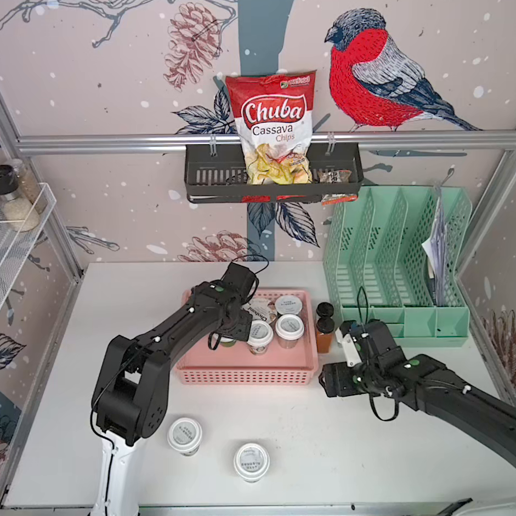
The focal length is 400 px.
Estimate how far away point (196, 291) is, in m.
0.72
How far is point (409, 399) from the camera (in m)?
0.62
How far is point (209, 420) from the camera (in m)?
0.93
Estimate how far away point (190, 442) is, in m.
0.82
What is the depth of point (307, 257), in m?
1.26
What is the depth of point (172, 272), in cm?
125.5
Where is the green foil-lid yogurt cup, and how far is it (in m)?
(286, 305), 1.063 m
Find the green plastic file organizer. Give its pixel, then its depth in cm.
(389, 254), 114.1 cm
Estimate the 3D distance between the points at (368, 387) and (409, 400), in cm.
12.3
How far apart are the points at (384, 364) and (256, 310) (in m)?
0.45
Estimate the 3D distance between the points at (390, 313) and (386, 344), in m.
0.37
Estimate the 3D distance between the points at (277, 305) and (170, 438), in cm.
43.0
